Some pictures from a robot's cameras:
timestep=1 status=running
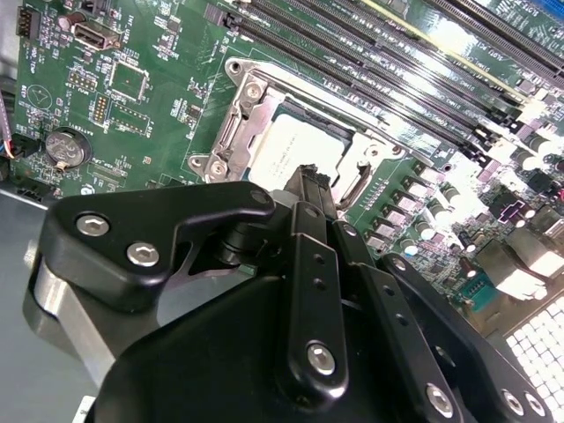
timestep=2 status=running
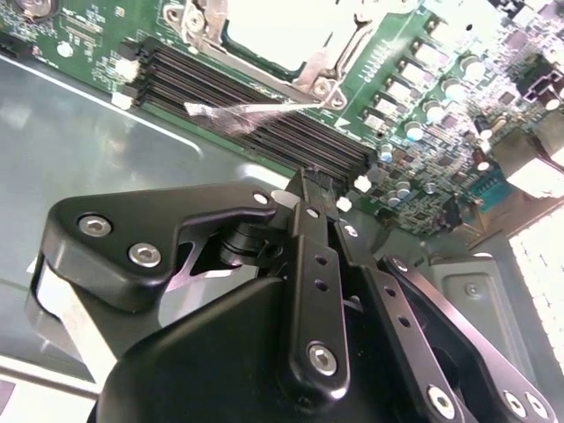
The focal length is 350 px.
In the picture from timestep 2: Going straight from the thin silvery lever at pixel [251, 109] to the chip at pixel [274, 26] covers 2.0 inches.
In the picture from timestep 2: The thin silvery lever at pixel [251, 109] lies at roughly 7.8 inches from the camera.
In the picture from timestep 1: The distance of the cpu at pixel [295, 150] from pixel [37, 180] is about 6.0 inches.
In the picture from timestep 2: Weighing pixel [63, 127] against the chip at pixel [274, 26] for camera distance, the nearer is the chip at pixel [274, 26].
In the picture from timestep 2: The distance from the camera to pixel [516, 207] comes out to 7.7 inches.
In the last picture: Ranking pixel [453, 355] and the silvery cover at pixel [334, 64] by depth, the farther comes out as the silvery cover at pixel [334, 64].
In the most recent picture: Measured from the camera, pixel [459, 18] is 6.0 inches away.
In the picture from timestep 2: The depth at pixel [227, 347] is 2.6 inches.
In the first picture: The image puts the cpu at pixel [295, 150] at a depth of 7.1 inches.
